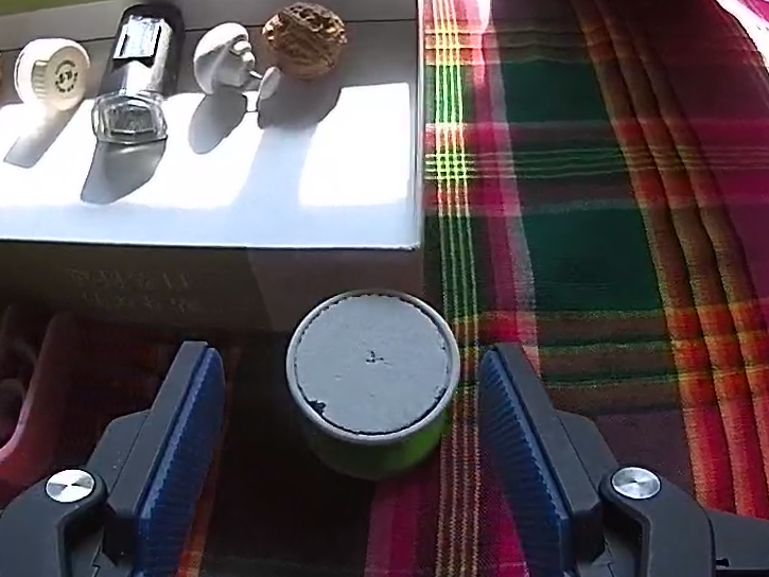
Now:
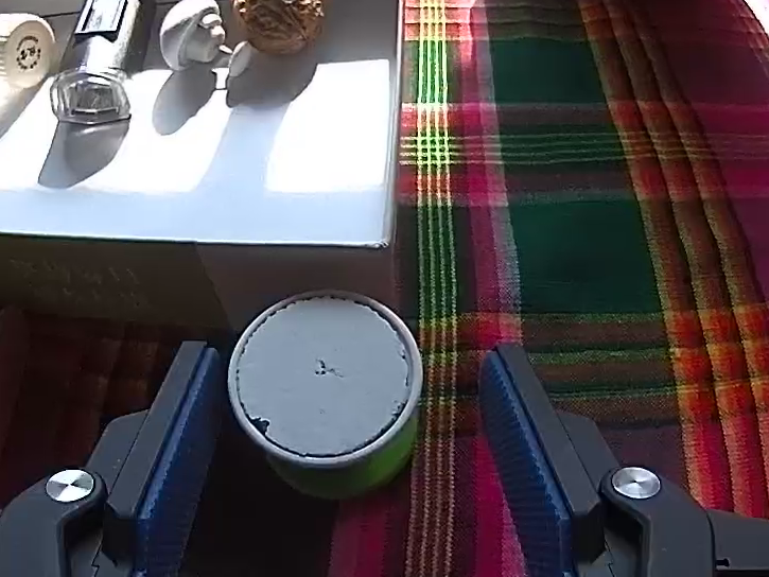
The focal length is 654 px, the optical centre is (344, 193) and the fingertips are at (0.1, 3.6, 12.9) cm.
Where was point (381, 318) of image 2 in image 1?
[422, 313]
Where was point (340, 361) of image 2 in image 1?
[387, 351]
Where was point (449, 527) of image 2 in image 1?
[475, 503]
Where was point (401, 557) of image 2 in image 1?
[433, 530]
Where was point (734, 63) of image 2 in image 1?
[729, 80]
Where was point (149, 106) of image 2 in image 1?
[184, 127]
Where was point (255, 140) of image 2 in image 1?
[286, 158]
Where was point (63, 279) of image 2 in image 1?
[116, 285]
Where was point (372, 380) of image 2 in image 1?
[416, 367]
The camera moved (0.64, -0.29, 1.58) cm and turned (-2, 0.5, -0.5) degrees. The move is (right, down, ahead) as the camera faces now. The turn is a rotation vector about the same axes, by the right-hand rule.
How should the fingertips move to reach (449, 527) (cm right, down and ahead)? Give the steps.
Match in image 1: (475, 503)
Lens distortion: large, but it mostly cancels out here
Corrected for the turn = (475, 503) rotated by (2, -0.5, 0.5) degrees = (465, 476)
Shift in y = 476 - 527 = -51 px
Pixels from centre = 476 - 193 = 283 px
Depth = (focal length * move down - pixels from centre * move ahead) / shift = (654 * (-0.29) - 283 * 1.58) / (-51) = (-189.66 - 447.14) / (-51) = -636.8 / (-51) = 12.5 cm
Right of the camera: about 2.2 cm
Down from the camera: about 7.1 cm
From the fingertips = (right, down, depth) - fingertips = (2.2, 7.1, 12.5) - (0.1, 3.6, 12.9) = (2.1, 3.5, -0.4) cm
If I closed now, would that point be between the fingertips? no
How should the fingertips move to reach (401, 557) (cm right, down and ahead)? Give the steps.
Match in image 1: (433, 530)
Lens distortion: large, but it mostly cancels out here
Corrected for the turn = (433, 530) rotated by (2, -0.5, 0.5) degrees = (423, 502)
Shift in y = 502 - 557 = -55 px
Pixels from centre = 502 - 193 = 309 px
Depth = (focal length * move down - pixels from centre * move ahead) / shift = (654 * (-0.29) - 309 * 1.58) / (-55) = (-189.66 - 488.22) / (-55) = -677.88 / (-55) = 12.3 cm
Right of the camera: about 1.2 cm
Down from the camera: about 7.7 cm
From the fingertips = (right, down, depth) - fingertips = (1.2, 7.7, 12.3) - (0.1, 3.6, 12.9) = (1.1, 4.1, -0.6) cm
If I closed now, would that point be between the fingertips? no
